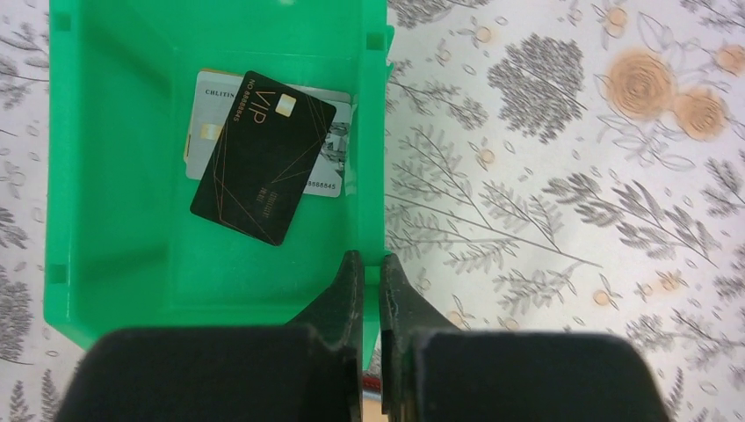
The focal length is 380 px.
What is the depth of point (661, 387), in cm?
22.3
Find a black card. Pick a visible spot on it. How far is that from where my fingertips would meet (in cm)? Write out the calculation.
Where the fingertips would meet: pixel (374, 262), depth ≈ 14.9 cm
Black card: pixel (278, 123), depth ≈ 20.7 cm
Forward = object depth − fingertip depth = 20.7 − 14.9 = 5.8 cm
Right of the fingertips ≈ -5.3 cm
Down from the fingertips ≈ -6.8 cm
Straight-line distance = √(forward² + right² + down²) = √(5.8² + (-5.3)² + (-6.8)²) = 10.4 cm
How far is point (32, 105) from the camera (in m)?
0.221
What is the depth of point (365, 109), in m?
0.141
